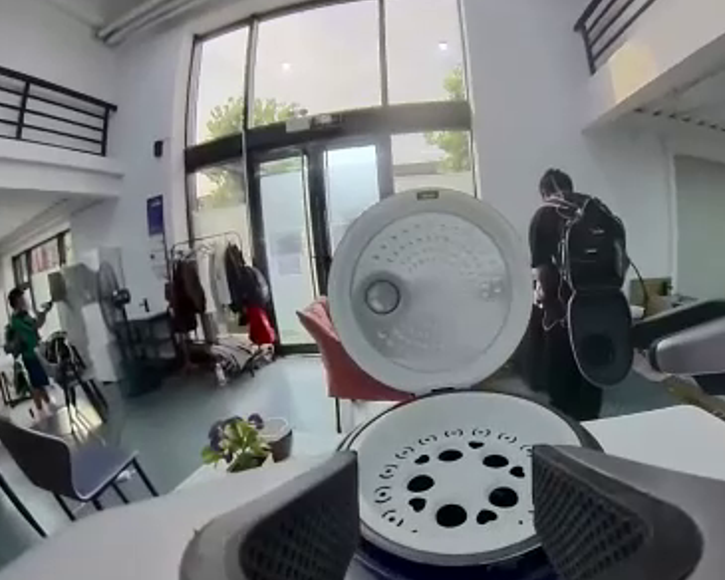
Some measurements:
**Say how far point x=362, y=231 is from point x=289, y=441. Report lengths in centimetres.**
approximately 49.1 cm

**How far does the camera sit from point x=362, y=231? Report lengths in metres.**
approximately 0.375 m

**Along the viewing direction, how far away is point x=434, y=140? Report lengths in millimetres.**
approximately 2970 mm

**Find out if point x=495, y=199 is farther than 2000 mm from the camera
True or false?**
true

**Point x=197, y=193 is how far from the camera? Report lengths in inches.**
approximately 143.9 in

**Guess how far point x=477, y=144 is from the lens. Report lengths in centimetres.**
approximately 264.4 cm

